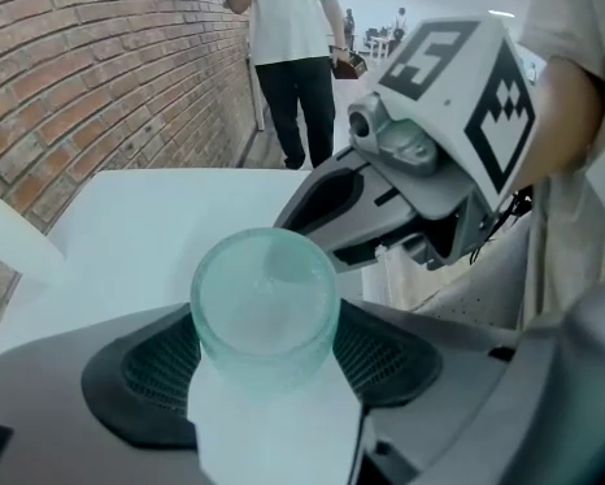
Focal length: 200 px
The distance between the lens and the spot at <300, 337> is 0.071 metres.
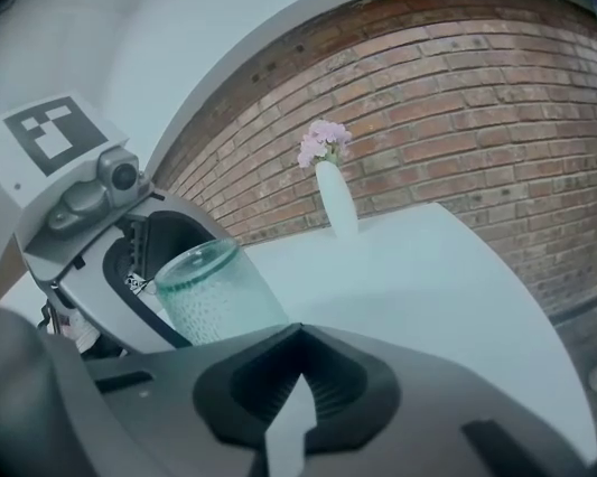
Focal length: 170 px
The distance between the lens and the spot at <313, 256> is 0.417 metres.
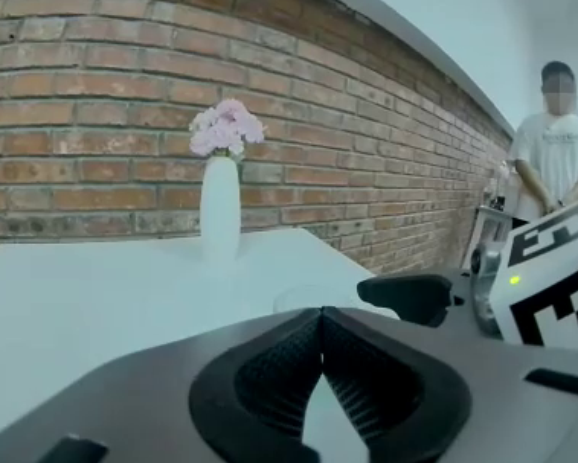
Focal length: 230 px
The distance between the lens and the spot at <284, 79> is 0.505 metres.
